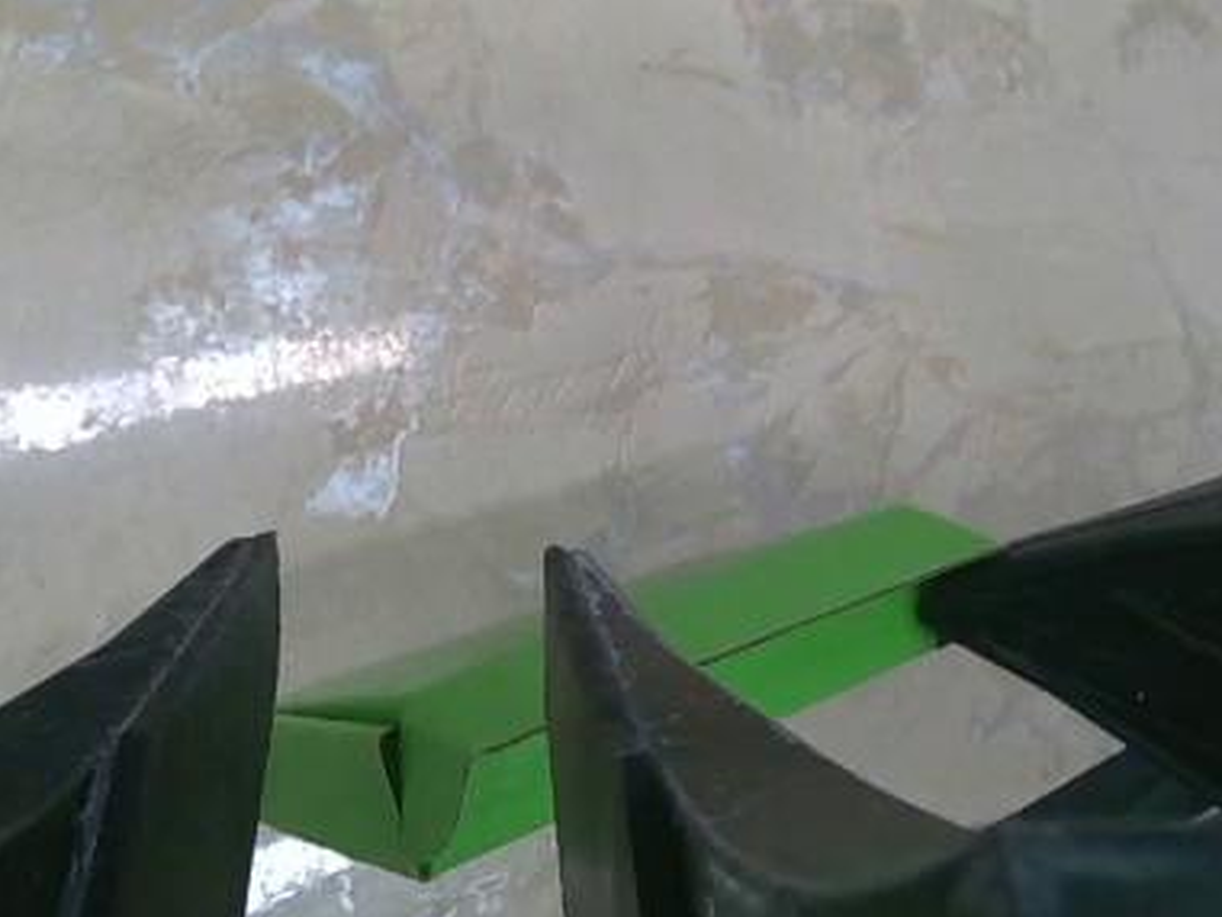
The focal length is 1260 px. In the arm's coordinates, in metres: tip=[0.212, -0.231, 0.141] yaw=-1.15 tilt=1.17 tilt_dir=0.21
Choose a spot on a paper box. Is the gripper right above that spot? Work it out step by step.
Paper box: pixel (410, 767)
Going straight down, the gripper lands at: (146, 642)
Error right in the picture ≈ 0.025 m
Error up in the picture ≈ -0.023 m
Picture right, in the arm's axes = (cos(yaw), sin(yaw)) = (cos(-1.15), sin(-1.15)) = (0.408, -0.913)
Picture up, in the arm's axes = (-sin(yaw), cos(yaw)) = (0.913, 0.408)
Move = error right · picture right + error up · picture up = 0.025 · (0.408, -0.913) + (-0.023) · (0.913, 0.408) = (-0.011, -0.032) m
Target = tip + move = (0.212, -0.231) + (-0.011, -0.032) = (0.201, -0.263) m
Length of the move = √((-0.011)² + (-0.032)²) = 0.034 m
Lined up (within 0.02 m)? 0.034 ≥ 0.02, so no
